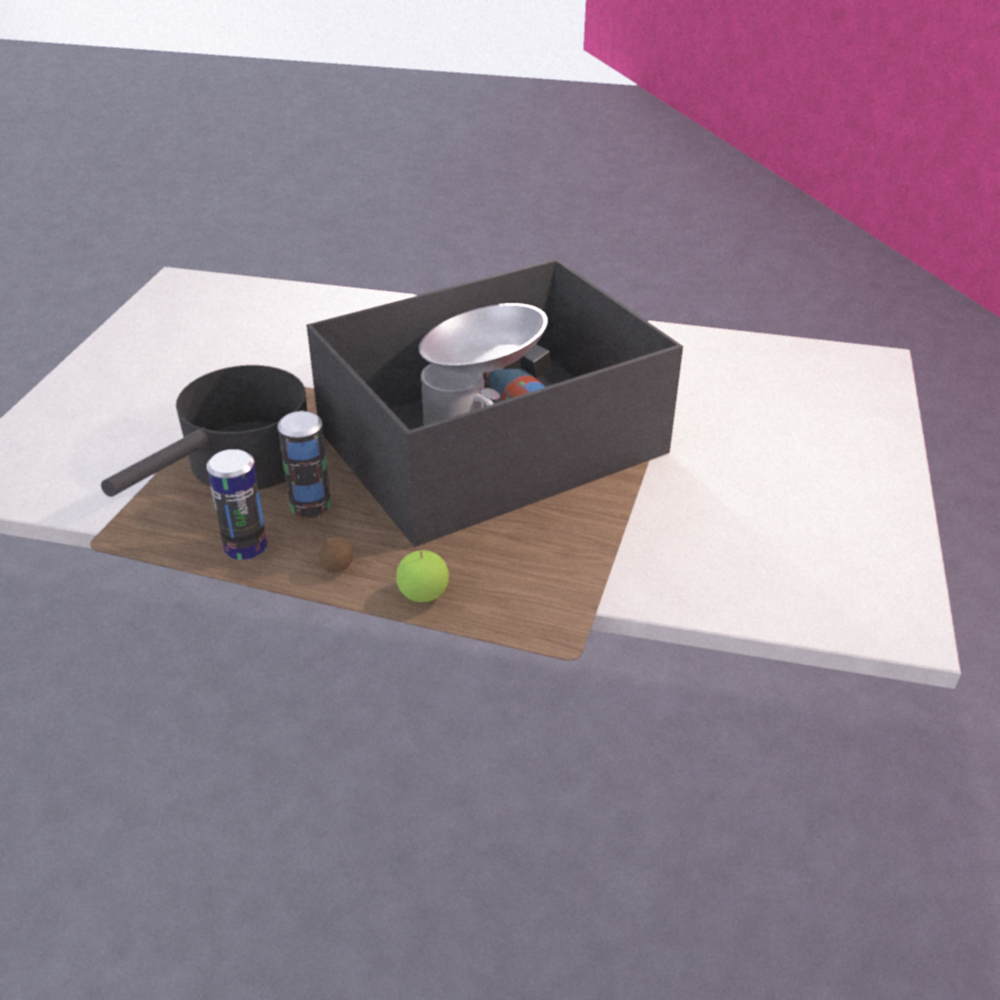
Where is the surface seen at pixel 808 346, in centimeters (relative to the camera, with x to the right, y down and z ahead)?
(50.0, -24.9, 171.3)

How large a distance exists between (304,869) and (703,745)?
788 millimetres

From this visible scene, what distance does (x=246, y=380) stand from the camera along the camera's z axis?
4.863 ft

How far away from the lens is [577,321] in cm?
156.7

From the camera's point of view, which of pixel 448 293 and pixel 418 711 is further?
pixel 418 711

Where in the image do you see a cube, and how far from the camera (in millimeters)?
[536, 361], 1495 millimeters

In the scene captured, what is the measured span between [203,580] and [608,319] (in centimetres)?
133.2

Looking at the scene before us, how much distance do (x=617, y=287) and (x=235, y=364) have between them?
7.127 ft

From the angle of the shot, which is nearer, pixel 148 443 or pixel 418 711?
pixel 148 443

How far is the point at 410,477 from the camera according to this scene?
1245 millimetres

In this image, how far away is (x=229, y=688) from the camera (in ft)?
7.13

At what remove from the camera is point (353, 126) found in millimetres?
4872

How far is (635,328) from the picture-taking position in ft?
4.73

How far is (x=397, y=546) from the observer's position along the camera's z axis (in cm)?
131.3

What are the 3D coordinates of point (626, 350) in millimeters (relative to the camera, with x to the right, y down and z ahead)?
(177, -209, 1478)

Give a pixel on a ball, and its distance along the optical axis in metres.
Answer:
(335, 555), 1.246 metres

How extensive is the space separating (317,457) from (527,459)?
0.857 feet

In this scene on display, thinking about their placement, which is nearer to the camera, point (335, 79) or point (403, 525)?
point (403, 525)

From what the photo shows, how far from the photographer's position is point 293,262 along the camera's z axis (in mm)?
3745
